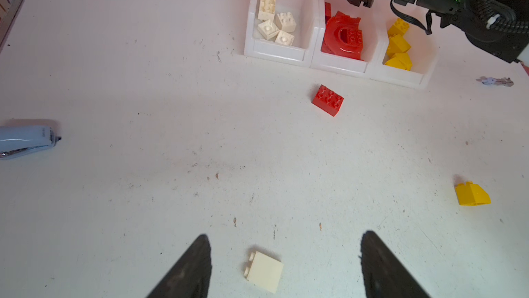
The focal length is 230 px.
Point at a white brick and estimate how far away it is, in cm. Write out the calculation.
Location: (265, 272)
Endpoints: (245, 265), (280, 276)
Apparent span = sqrt((280 - 245)**2 + (276 - 265)**2) = 37 px
Physical span ~ 4.5 cm
Distance = focal length * physical span / apparent span = 230 * 4.5 / 37 = 28.0 cm
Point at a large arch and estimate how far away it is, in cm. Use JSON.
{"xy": [337, 38], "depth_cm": 44.7}
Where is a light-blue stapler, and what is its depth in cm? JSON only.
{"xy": [16, 140], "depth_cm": 26.7}
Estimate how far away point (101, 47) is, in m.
0.376
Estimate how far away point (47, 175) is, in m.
0.288
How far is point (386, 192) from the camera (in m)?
0.381
